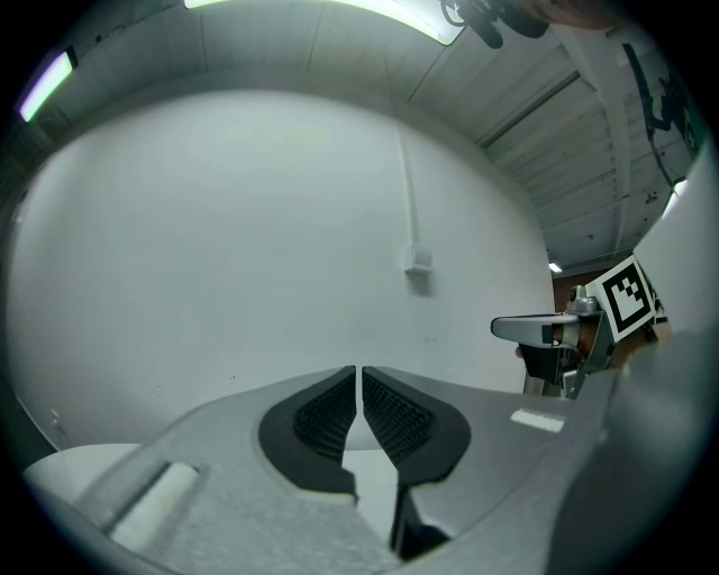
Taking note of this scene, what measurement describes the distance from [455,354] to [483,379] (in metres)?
0.260

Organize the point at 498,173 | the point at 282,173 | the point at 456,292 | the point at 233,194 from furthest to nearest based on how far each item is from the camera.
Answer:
the point at 498,173, the point at 456,292, the point at 282,173, the point at 233,194

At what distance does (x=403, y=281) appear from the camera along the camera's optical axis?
0.549m

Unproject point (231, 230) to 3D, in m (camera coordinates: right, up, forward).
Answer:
(-0.362, 0.157, 0.401)

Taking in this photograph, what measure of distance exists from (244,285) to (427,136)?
4.066 feet

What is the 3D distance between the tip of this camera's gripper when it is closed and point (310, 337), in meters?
0.359

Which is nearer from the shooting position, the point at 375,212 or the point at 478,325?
the point at 375,212

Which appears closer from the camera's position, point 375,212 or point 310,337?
point 310,337

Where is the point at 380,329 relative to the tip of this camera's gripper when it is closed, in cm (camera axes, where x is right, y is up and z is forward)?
(5.3, -7.8, 38.4)

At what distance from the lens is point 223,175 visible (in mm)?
406

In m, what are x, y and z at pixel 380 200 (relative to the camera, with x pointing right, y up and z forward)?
(0.074, 0.312, 0.576)

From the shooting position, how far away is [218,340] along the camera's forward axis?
351 millimetres

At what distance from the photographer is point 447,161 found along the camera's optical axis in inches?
31.65

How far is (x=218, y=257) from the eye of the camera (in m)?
0.380

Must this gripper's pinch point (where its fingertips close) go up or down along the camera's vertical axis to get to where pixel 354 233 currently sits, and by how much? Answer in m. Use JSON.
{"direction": "up", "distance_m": 0.221}

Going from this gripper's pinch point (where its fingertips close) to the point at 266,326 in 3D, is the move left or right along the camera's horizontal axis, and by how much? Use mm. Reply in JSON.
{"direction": "left", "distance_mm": 248}

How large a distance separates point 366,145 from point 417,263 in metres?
0.569

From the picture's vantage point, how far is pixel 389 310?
514 mm

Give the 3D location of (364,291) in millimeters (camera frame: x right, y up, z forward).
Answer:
(14, -16, 499)

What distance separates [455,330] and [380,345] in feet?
1.072

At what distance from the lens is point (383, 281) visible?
20.66 inches

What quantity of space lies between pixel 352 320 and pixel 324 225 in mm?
297

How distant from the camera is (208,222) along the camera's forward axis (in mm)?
379

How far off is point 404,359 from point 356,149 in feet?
2.684

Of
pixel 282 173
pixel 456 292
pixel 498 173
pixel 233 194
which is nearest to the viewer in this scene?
pixel 233 194

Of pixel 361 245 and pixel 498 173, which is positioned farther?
pixel 498 173

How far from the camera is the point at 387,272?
533 millimetres
